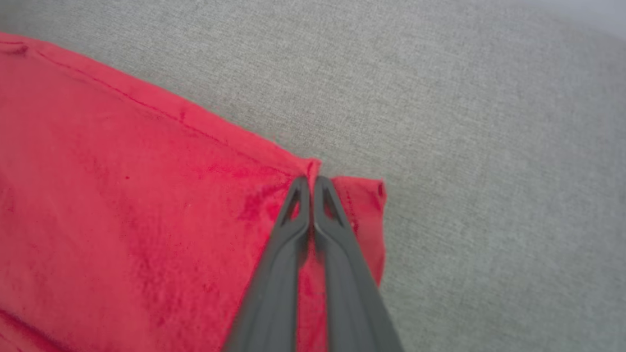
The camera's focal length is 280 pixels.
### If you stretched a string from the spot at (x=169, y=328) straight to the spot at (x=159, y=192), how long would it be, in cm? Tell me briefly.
Somewhere around 7.2 centimetres.

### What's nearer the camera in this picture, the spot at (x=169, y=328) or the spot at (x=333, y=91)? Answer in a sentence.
I'd say the spot at (x=169, y=328).

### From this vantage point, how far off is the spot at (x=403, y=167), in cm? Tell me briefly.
16.4 centimetres from the camera.

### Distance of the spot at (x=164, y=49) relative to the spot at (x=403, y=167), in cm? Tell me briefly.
Estimated: 17.4 centimetres.

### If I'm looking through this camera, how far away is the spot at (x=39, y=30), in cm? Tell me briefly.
Roughly 18.4 centimetres from the viewpoint.

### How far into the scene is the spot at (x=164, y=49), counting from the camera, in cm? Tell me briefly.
Roughly 18.0 centimetres from the viewpoint.

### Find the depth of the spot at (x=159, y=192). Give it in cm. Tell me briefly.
Maybe 15.5 centimetres.

